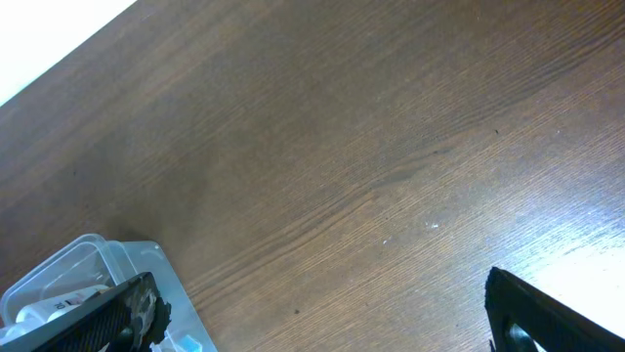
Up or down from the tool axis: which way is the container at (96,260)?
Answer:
Down
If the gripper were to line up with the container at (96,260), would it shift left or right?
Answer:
Left
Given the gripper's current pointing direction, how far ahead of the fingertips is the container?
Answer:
7.4 in
